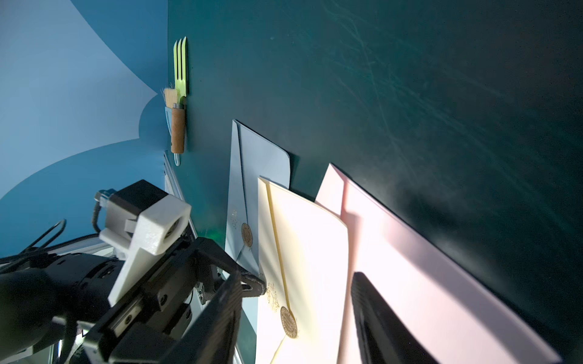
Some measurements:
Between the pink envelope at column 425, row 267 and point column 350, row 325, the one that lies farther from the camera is point column 350, row 325.
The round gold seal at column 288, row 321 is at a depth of 19.1 cm.
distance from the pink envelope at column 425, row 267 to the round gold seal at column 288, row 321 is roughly 14.6 cm
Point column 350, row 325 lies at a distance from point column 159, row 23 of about 58.5 cm.
